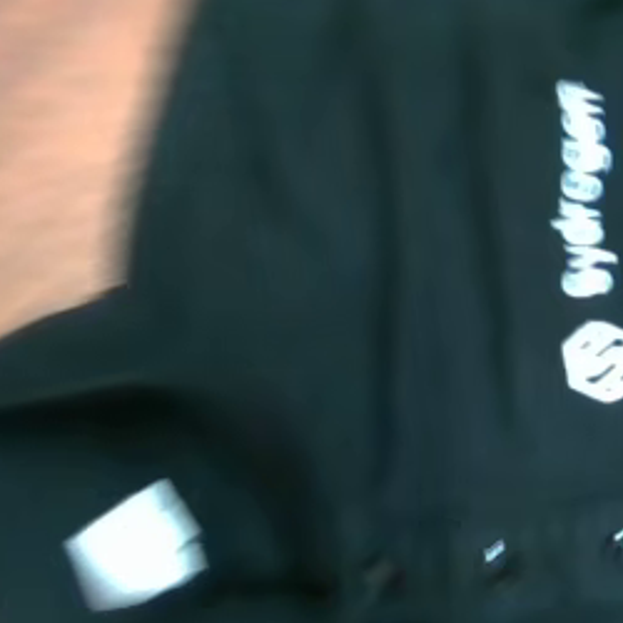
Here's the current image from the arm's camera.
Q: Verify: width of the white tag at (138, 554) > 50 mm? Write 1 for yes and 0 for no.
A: 0
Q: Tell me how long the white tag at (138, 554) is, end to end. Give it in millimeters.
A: 39 mm
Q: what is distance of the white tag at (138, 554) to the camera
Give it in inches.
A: 9.2 in
